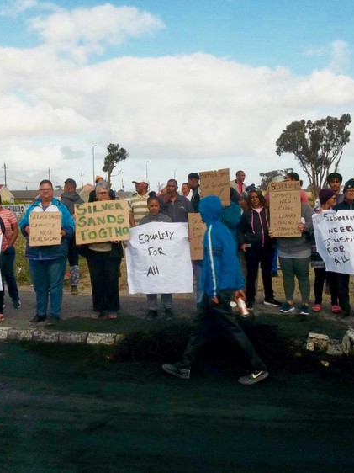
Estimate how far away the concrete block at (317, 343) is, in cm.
655.1
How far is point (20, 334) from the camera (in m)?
7.453
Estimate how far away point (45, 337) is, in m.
7.348
